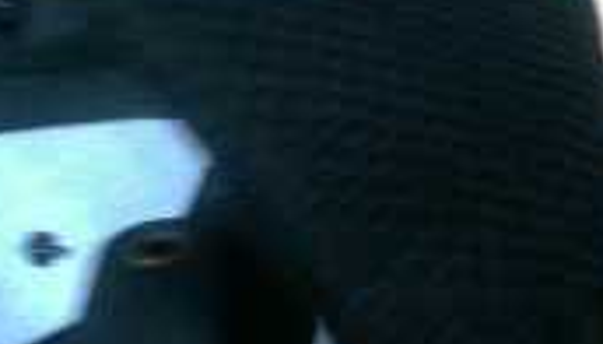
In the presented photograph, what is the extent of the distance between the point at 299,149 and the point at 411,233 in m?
0.013

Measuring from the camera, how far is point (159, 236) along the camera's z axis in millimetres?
80

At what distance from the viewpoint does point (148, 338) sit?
0.065m

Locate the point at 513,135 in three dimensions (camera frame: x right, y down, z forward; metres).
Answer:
(0.021, -0.004, 0.075)

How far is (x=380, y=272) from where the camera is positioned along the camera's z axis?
70 millimetres

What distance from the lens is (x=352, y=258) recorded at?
0.230 ft

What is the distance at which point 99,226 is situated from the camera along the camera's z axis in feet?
0.646

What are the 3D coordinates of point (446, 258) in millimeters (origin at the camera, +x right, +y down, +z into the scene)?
(14, 8, 71)

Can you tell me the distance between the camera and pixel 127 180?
20.1cm

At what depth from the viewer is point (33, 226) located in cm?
19.5

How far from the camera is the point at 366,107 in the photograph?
7.3 centimetres

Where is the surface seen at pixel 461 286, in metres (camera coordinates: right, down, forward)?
(0.015, 0.010, 0.070)

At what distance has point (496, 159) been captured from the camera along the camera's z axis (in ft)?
0.242
